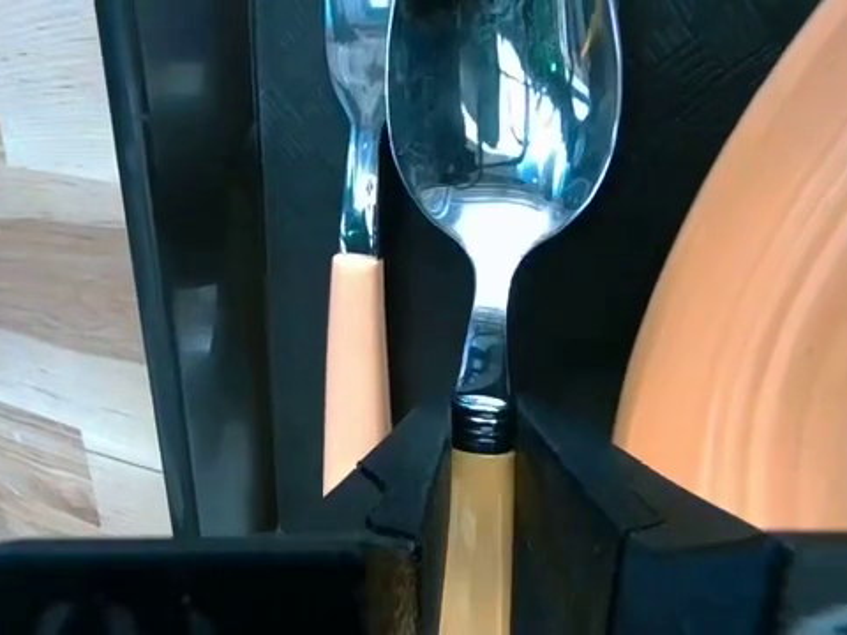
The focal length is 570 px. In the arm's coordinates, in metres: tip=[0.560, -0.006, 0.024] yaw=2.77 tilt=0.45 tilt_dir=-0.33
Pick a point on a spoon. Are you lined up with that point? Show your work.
Spoon: pixel (502, 64)
Where the gripper would land: (487, 416)
Error right in the image ≈ -0.002 m
Error up in the image ≈ 0.061 m
Image right, in the arm's axes = (cos(yaw), sin(yaw)) = (cos(2.77), sin(2.77)) = (-0.932, 0.363)
Image up, in the arm's axes = (-sin(yaw), cos(yaw)) = (-0.363, -0.932)
Move = error right × image right + error up × image up = -0.002 × (-0.932, 0.363) + 0.061 × (-0.363, -0.932) = (-0.020, -0.058) m
New position = tip + move = (0.560, -0.006) + (-0.020, -0.058) = (0.540, -0.064) m
Distance to move = √((-0.020)² + (-0.058)²) = 0.061 m
Lined up (within 0.02 m)? 0.061 ≥ 0.02, so no
